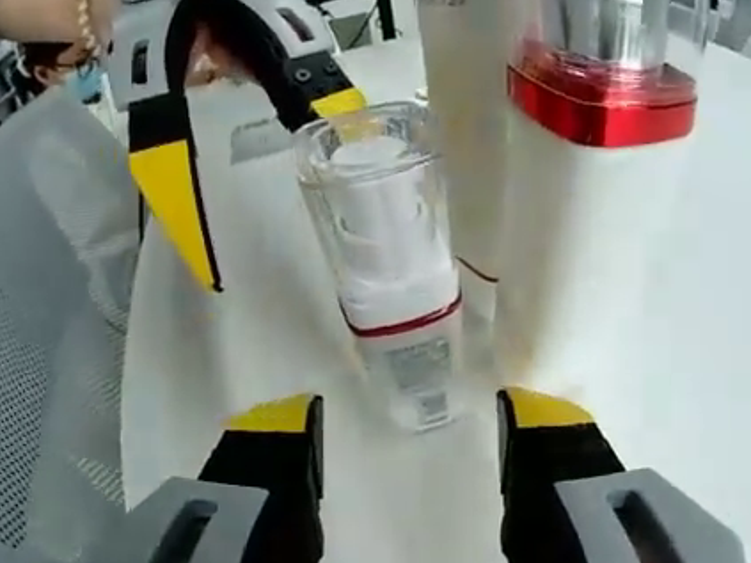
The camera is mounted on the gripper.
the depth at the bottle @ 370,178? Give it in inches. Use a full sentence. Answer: The bottle @ 370,178 has a depth from the camera of 2.5in.
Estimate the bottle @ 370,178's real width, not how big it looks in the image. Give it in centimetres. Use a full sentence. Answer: The real-world width of the bottle @ 370,178 is close to 2.5cm.
